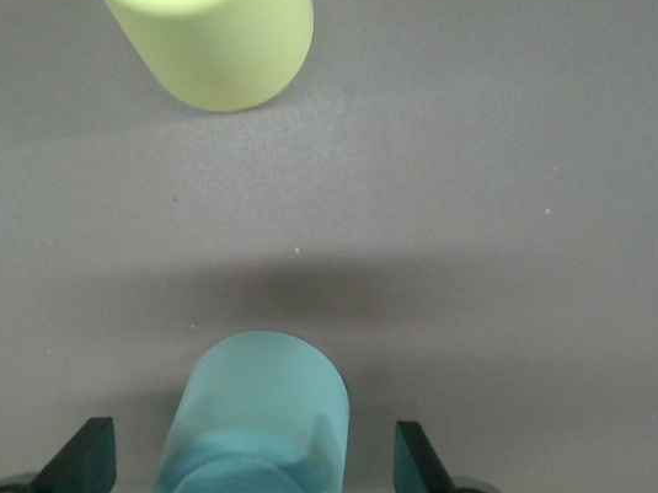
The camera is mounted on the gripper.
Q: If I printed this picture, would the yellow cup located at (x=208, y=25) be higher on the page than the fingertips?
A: yes
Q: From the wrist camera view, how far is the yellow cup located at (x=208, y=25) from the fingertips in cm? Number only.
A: 13.0
